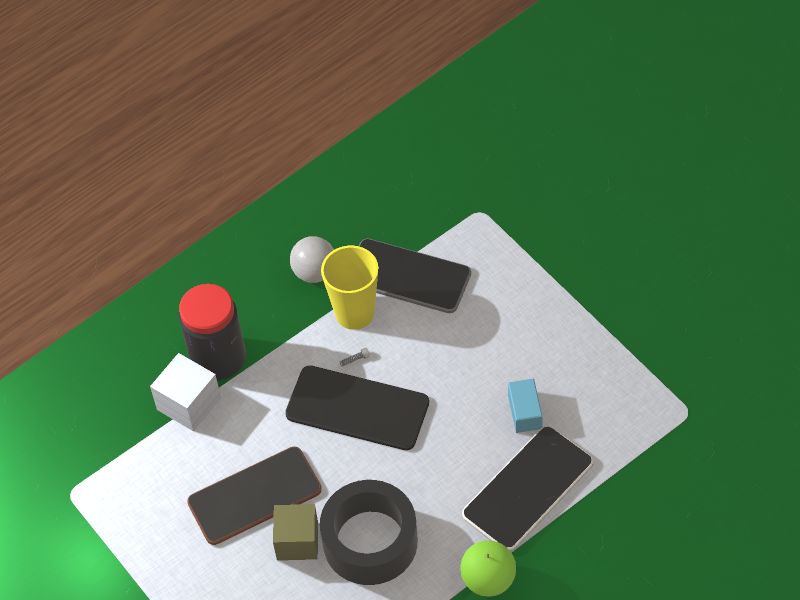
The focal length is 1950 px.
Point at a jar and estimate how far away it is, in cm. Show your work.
Pixel: (212, 330)
Edges: (184, 339), (239, 325)
Size in the image = sqrt((239 - 184)**2 + (339 - 325)**2) = 57 px
Physical size ~ 6.6 cm
Depth = focal length * physical size / size in the image = 1950 * 6.6 / 57 = 225.8 cm
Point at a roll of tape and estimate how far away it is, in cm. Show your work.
Pixel: (363, 502)
Edges: (369, 480), (369, 584)
Size in the image = 584 - 480 = 104 px
Physical size ~ 11.7 cm
Depth = focal length * physical size / size in the image = 1950 * 11.7 / 104 = 219.4 cm
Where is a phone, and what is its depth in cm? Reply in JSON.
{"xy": [418, 276], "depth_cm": 240.6}
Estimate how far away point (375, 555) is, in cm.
215.7
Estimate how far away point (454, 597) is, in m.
2.179
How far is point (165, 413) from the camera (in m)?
2.320
